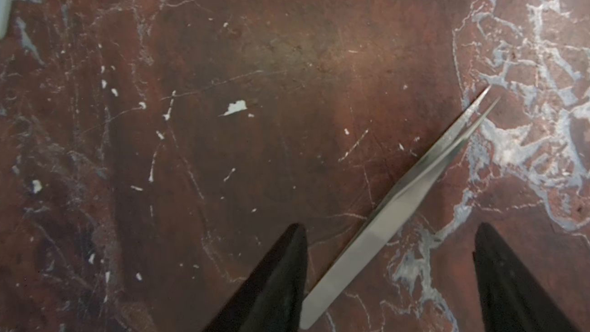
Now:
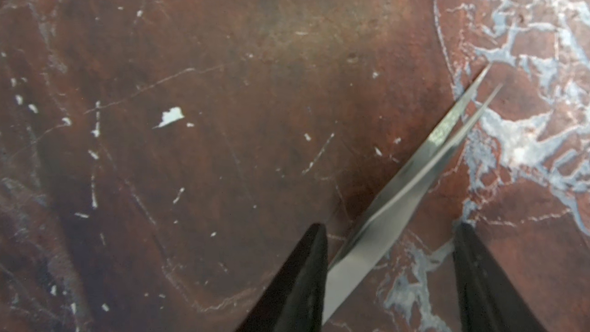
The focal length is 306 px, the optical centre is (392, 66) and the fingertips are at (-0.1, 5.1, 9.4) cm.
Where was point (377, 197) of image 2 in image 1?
[397, 183]
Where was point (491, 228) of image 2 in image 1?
[483, 213]
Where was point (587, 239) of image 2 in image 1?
[555, 225]
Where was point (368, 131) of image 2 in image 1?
[395, 130]
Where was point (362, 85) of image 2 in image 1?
[394, 94]
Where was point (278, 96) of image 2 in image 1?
[327, 97]
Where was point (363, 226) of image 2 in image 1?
[384, 207]
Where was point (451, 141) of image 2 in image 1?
[458, 141]
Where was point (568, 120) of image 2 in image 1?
[543, 131]
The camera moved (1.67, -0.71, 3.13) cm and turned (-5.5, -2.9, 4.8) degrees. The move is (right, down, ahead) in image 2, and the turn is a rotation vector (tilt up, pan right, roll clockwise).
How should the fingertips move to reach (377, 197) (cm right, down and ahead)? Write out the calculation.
Same point in image 1: (397, 183)
Lens distortion: small
Corrected for the turn = (397, 183) rotated by (5.5, 2.9, -4.8) degrees = (420, 149)
Disparity in y = 149 - 197 = -48 px
Pixels from centre = 149 - 66 = 83 px
Depth = (focal length · move down - pixels from centre · move ahead) / disparity = (306 · (-0.71) - 83 · 3.13) / (-48) = (-217.26 - 259.79) / (-48) = -477.05 / (-48) = 9.9 cm
Right of the camera ≈ -0.5 cm
Down from the camera ≈ 4.0 cm
Offset = (right, down, depth) - fingertips = (-0.5, 4.0, 9.9) - (-0.1, 5.1, 9.4) = (-0.4, -1.1, 0.5) cm
If I closed now, would that point be between the fingertips? maybe
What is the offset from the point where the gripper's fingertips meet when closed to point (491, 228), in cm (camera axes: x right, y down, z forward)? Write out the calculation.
Same point in image 1: (483, 213)
Lens distortion: small
Corrected for the turn = (483, 213) rotated by (5.5, 2.9, -4.8) degrees = (507, 172)
Disparity in y = 172 - 228 = -56 px
Pixels from centre = 172 - 66 = 106 px
Depth = (focal length · move down - pixels from centre · move ahead) / disparity = (306 · (-0.71) - 106 · 3.13) / (-56) = (-217.26 - 331.78) / (-56) = -549.04 / (-56) = 9.8 cm
Right of the camera ≈ 3.2 cm
Down from the camera ≈ 4.8 cm
Offset = (right, down, depth) - fingertips = (3.2, 4.8, 9.8) - (-0.1, 5.1, 9.4) = (3.3, -0.3, 0.4) cm
If I closed now, would that point be between the fingertips? maybe
